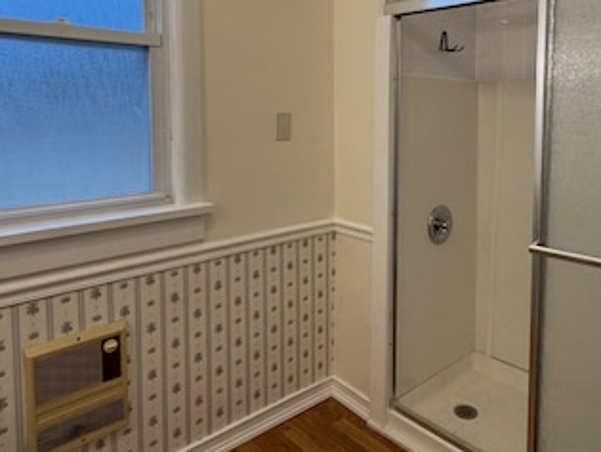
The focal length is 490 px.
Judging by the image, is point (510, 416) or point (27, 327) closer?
point (27, 327)

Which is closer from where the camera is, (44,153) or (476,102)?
(44,153)

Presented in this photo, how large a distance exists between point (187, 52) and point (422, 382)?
5.74 ft

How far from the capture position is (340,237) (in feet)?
7.51

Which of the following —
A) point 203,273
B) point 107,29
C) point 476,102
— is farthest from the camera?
point 476,102

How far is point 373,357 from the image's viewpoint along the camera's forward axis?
220 cm

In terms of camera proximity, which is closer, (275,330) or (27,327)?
(27,327)

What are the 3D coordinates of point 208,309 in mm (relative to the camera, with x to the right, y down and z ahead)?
(-325, 288, 1971)

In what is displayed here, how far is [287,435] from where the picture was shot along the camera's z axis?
87.0 inches

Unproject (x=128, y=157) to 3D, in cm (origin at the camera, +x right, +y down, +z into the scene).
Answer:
(-58, -25, 176)

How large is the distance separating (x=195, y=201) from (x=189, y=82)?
43 cm

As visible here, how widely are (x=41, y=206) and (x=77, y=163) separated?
0.54 feet

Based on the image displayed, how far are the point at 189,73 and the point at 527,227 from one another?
5.42ft

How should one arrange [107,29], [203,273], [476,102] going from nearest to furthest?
1. [107,29]
2. [203,273]
3. [476,102]

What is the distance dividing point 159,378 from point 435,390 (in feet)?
4.04

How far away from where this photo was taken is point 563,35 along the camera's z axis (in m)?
1.34

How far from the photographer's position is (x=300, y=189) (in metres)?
2.15

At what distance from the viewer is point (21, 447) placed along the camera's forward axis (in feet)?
5.50

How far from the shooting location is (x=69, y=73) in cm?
158

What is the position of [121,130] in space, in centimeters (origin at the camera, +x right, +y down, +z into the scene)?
(-60, -34, 172)

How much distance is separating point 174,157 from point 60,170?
35cm

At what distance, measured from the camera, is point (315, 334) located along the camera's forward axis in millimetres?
2349

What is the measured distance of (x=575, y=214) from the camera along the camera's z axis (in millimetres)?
1439
